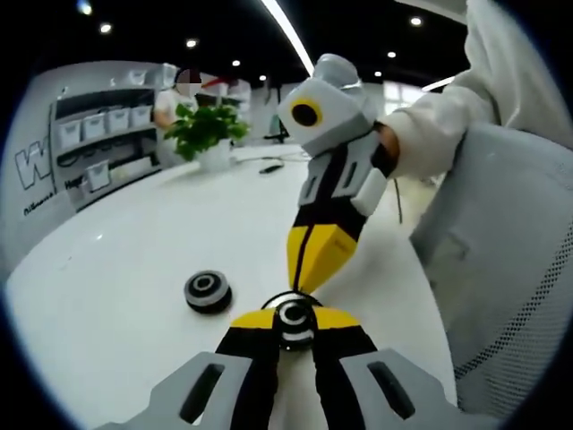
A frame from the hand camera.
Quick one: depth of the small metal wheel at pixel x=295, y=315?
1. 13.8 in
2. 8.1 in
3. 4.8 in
3.

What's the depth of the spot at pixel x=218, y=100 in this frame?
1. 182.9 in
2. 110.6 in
2.

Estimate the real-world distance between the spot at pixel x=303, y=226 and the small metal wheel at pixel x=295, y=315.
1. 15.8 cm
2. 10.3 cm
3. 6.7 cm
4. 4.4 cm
3.

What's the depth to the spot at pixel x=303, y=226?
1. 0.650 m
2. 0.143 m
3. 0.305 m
2.

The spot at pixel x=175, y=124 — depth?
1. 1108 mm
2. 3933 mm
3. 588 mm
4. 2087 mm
3.

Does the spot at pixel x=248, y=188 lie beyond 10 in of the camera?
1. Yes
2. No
1.

